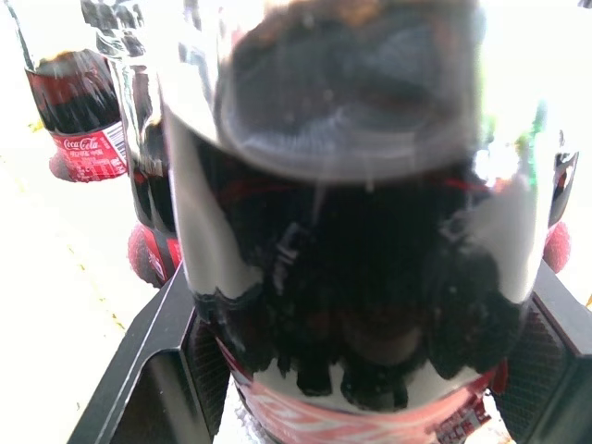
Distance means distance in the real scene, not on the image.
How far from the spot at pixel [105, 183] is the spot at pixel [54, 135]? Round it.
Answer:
The spot at pixel [54, 135] and the spot at pixel [105, 183] are 0.04 meters apart.
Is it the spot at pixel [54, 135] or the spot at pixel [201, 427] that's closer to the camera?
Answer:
Of the spot at pixel [54, 135] and the spot at pixel [201, 427], the camera is closer to the spot at pixel [201, 427].
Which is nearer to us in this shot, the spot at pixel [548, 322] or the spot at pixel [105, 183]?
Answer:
The spot at pixel [548, 322] and the spot at pixel [105, 183] differ in depth, and the closer of them is the spot at pixel [548, 322].
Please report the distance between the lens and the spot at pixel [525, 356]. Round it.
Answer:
From where the picture was taken, the spot at pixel [525, 356] is about 0.06 meters away.
